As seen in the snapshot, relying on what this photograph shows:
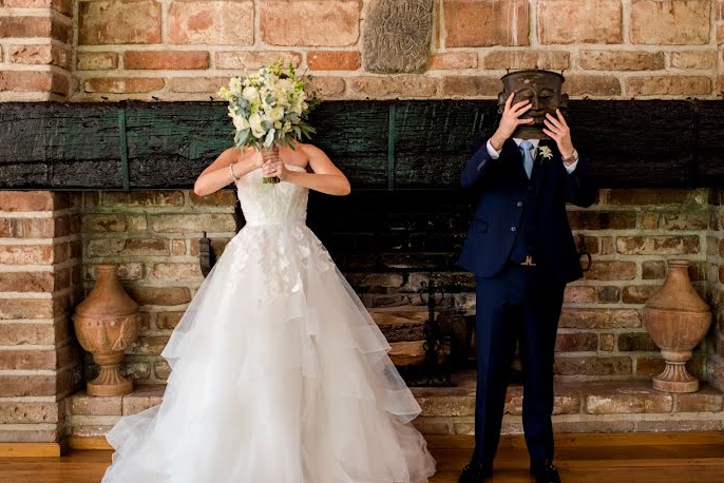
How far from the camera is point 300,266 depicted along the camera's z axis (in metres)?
3.23

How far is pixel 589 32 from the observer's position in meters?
3.86

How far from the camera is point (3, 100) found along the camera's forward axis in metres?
3.73

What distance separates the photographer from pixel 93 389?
153 inches

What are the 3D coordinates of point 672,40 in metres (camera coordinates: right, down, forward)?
(1.59, -1.03, 3.87)

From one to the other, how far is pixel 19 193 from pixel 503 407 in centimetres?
248

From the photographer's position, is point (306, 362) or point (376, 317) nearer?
point (306, 362)

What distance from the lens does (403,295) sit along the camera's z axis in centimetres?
417

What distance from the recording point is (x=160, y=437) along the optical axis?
320 centimetres

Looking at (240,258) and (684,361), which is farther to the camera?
(684,361)

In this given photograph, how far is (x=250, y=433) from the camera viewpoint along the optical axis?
301 cm

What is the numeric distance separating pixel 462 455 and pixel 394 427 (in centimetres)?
43

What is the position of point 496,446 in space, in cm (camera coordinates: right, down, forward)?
(57, 86, 326)

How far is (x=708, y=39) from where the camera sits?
3871 millimetres

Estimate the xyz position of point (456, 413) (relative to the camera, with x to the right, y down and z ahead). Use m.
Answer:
(0.46, 0.84, 3.77)

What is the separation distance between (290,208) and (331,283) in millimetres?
363

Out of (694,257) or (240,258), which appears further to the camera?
(694,257)

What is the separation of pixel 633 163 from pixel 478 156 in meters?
1.03

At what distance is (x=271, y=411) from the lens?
2.99 metres

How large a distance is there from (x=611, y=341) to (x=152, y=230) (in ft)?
8.09

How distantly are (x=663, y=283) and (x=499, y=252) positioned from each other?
1365 mm
